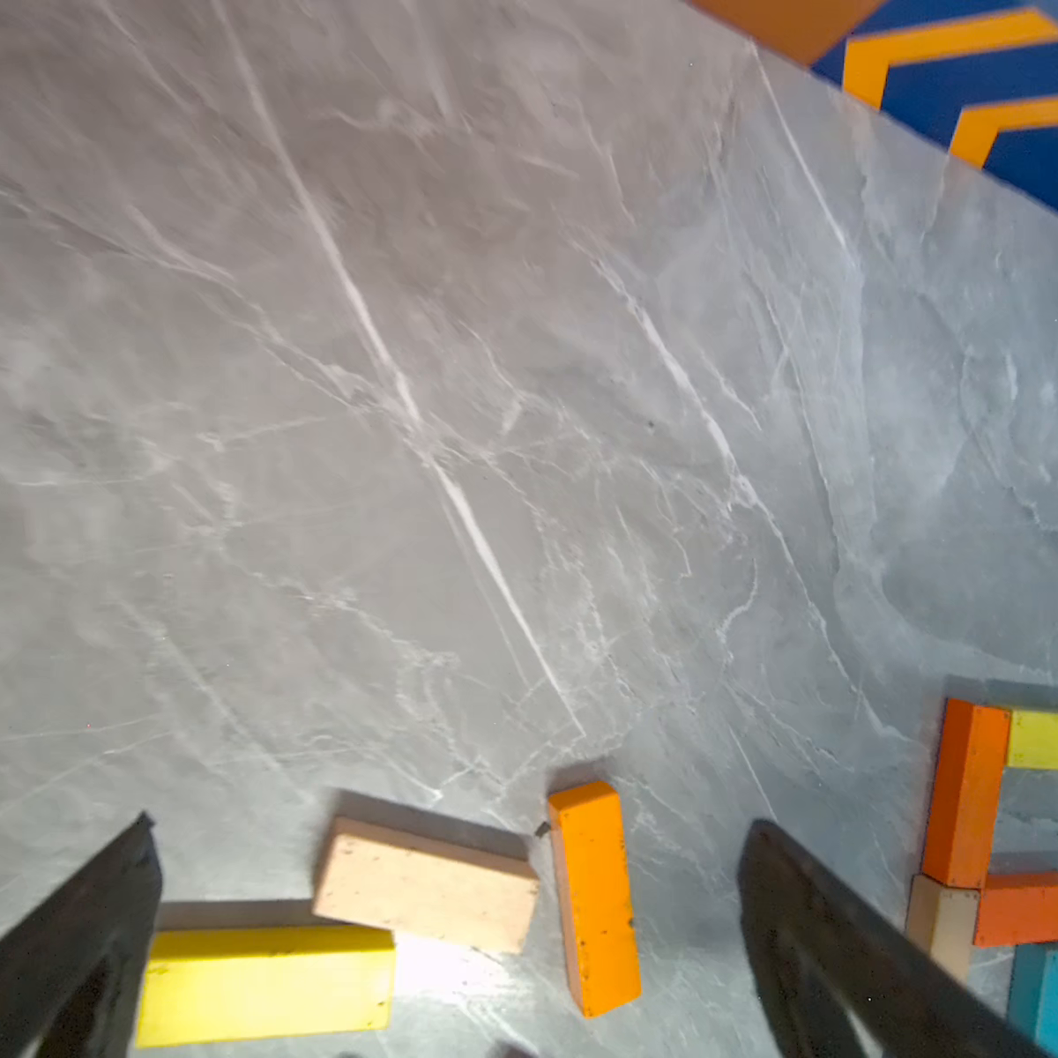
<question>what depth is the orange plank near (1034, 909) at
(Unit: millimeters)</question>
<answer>325 mm</answer>
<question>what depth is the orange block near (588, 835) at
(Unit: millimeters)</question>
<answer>249 mm</answer>
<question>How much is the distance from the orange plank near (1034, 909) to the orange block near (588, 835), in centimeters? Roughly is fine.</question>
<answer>28 cm</answer>
